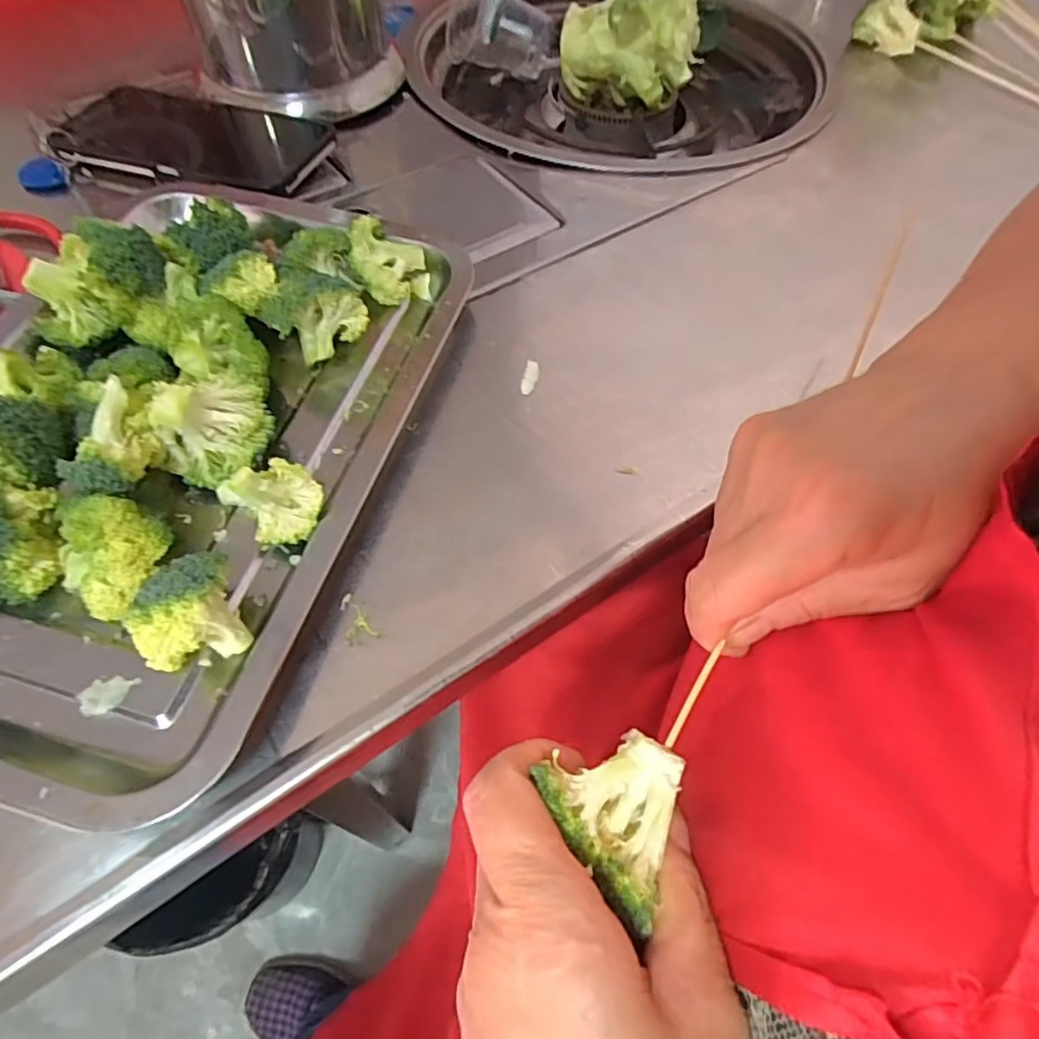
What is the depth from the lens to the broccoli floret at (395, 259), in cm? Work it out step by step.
Edges: (379, 220), (379, 304)
Real size parallel to the image plane ≈ 4.5 cm
Apparent size = 304 − 220 = 84 px
Focal length ≈ 630 px
Depth = focal length × real size / apparent size = 630 × 4.5 / 84 = 33.8 cm
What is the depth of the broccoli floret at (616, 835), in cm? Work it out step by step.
Edges: (635, 729), (635, 940)
Real size parallel to the image plane ≈ 6.0 cm
Apparent size = 940 − 729 = 211 px
Depth = focal length × real size / apparent size = 630 × 6.0 / 211 = 17.9 cm
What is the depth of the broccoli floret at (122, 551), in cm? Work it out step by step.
Edges: (115, 496), (115, 622)
Real size parallel to the image plane ≈ 4.8 cm
Apparent size = 622 − 496 = 126 px
Depth = focal length × real size / apparent size = 630 × 4.8 / 126 = 24.0 cm
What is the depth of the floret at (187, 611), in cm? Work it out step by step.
Edges: (122, 624), (225, 584)
Real size parallel to the image plane ≈ 4.0 cm
Apparent size = √((225 − 122)² + (624 − 584)²) = 110 px
Depth = focal length × real size / apparent size = 630 × 4.0 / 110 = 22.9 cm
